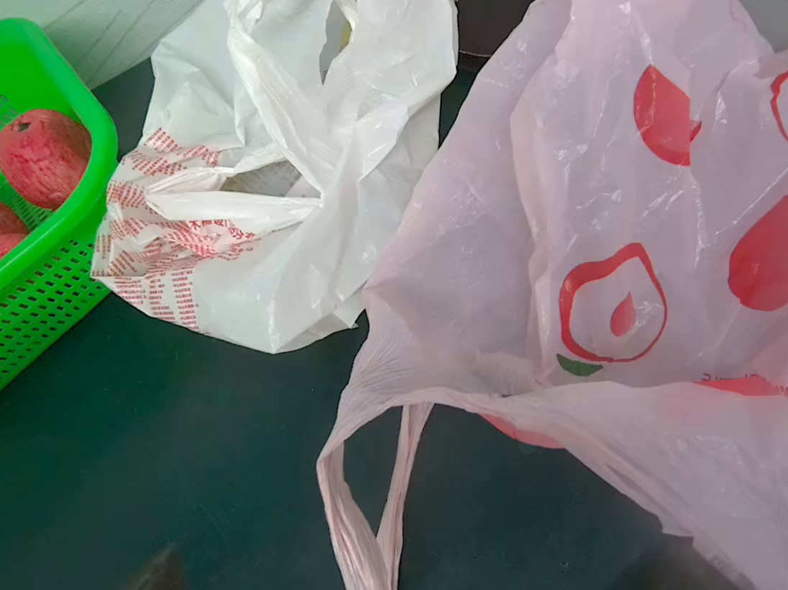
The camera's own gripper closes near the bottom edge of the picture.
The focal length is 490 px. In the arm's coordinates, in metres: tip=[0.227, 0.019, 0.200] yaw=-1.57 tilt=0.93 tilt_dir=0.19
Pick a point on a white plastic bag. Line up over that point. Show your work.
White plastic bag: at (261, 189)
Spot straight below the gripper: (488, 568)
Error right in the picture ≈ -0.129 m
Error up in the picture ≈ 0.208 m
Picture right, in the arm's axes = (cos(yaw), sin(yaw)) = (cos(-1.57), sin(-1.57)) = (0.001, -1.000)
Picture up, in the arm's axes = (-sin(yaw), cos(yaw)) = (1.000, 0.001)
Move = error right × picture right + error up × picture up = -0.129 × (0.001, -1.000) + 0.208 × (1.000, 0.001) = (0.208, 0.129) m
Target = tip + move = (0.227, 0.019) + (0.208, 0.129) = (0.435, 0.148) m
Distance to move = √(0.208² + 0.129²) = 0.245 m
Lined up before the move (within 0.02 m)? 0.245 ≥ 0.02, so no
